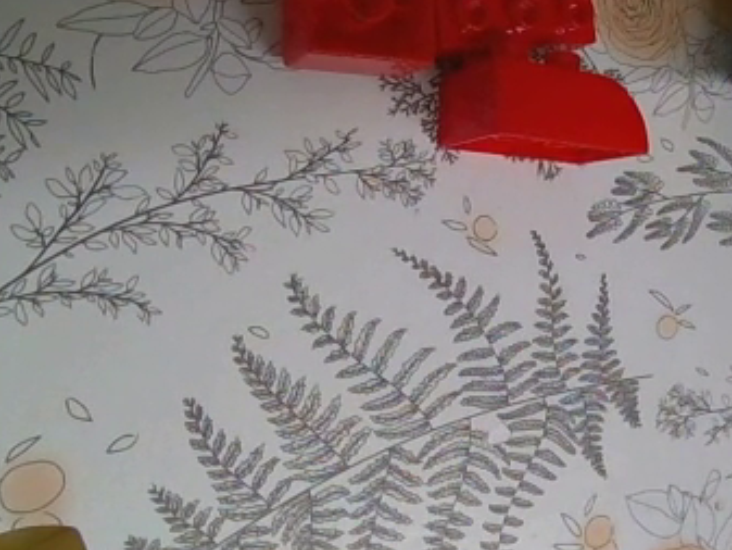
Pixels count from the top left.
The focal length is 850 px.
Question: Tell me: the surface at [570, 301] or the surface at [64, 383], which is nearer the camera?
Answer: the surface at [64, 383]

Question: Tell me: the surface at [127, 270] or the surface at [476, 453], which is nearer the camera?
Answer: the surface at [127, 270]

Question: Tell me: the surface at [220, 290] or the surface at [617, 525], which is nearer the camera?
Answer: the surface at [220, 290]

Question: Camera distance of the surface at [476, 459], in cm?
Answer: approximately 23.6 centimeters

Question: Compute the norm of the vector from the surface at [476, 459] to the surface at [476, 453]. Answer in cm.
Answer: approximately 0.2 centimeters

